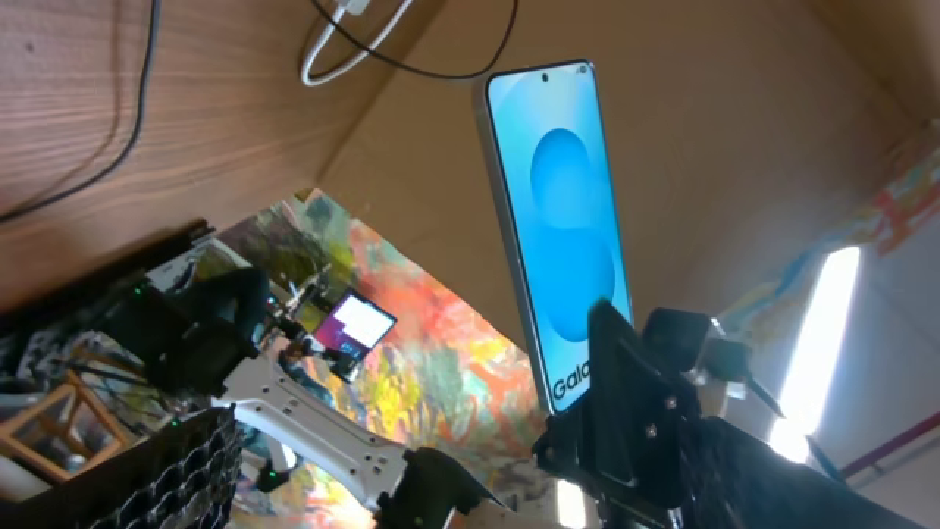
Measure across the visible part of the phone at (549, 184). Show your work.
True size ≈ 14.7 cm
Edges: (531, 67), (583, 392)
Size in the image = √((583 - 531)² + (392 - 67)²) = 329 px
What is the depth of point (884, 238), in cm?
296.9
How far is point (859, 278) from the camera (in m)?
2.934
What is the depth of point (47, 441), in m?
2.408
